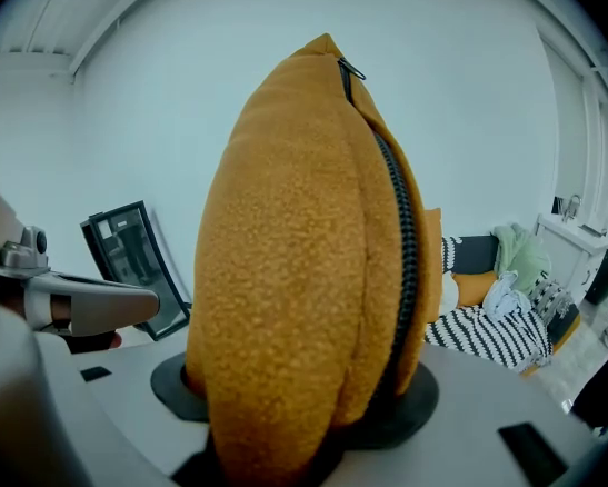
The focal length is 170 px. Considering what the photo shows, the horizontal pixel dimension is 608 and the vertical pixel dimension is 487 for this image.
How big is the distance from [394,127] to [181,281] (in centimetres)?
171.2

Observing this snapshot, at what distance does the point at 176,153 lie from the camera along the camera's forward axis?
0.740 metres

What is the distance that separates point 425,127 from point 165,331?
2.130m

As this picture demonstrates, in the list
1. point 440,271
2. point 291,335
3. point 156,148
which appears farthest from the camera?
point 156,148

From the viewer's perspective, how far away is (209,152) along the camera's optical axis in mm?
733

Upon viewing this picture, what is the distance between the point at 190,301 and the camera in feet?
4.117

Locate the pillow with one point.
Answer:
(309, 248)

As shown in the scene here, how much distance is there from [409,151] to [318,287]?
877 millimetres

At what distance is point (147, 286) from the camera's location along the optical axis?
897mm

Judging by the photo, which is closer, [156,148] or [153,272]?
[156,148]

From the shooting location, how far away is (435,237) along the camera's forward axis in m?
0.635

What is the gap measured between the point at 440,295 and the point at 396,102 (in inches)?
33.69

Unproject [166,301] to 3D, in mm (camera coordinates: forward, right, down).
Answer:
(1021, -1058, 459)

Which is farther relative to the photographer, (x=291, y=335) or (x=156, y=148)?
(x=156, y=148)

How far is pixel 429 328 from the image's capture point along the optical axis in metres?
0.606

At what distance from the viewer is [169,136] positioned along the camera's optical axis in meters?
0.696

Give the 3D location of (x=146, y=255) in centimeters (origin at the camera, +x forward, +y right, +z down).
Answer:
(86.9, -107.2, 8.1)

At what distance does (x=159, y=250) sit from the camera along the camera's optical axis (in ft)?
3.067
